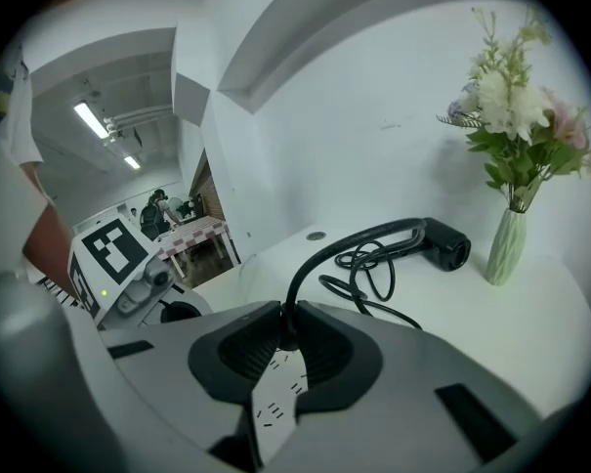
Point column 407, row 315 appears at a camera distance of 17.5 centimetres.
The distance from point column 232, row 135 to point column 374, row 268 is 77.1 centimetres.
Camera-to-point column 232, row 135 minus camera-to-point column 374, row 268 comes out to 29.6 centimetres.
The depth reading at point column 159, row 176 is 408.0 centimetres.
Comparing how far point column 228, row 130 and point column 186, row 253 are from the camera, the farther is point column 186, row 253.
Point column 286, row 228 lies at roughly 78.8 centimetres from the camera.
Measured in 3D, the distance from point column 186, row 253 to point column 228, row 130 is 334.5 centimetres.
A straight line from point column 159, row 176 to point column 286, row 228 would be 640.4 centimetres long.
